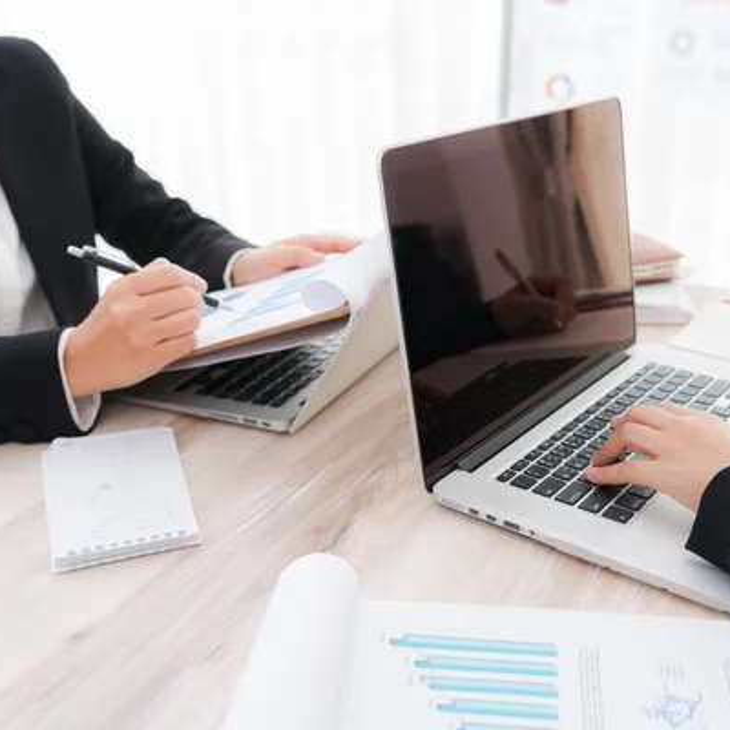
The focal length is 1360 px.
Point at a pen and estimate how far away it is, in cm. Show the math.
Position in the image: (125, 269)
Edge pixels: (68, 247), (232, 309)
Size in pixels = √((232 - 68)² + (309 - 247)²) = 175 px
Actual size ≈ 13.5 cm
Distance = focal length · actual size / size in pixels = 1360 · 13.5 / 175 = 104.9 cm
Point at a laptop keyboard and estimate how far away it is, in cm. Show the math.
Position in the image: (595, 429)
Edge pixels: (530, 491), (719, 378)
Size in pixels = √((719 - 530)² + (491 - 378)²) = 220 px
Actual size ≈ 15.6 cm
Distance = focal length · actual size / size in pixels = 1360 · 15.6 / 220 = 96.4 cm
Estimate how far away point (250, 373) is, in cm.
106.8
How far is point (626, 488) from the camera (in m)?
0.905
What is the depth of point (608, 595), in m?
0.822
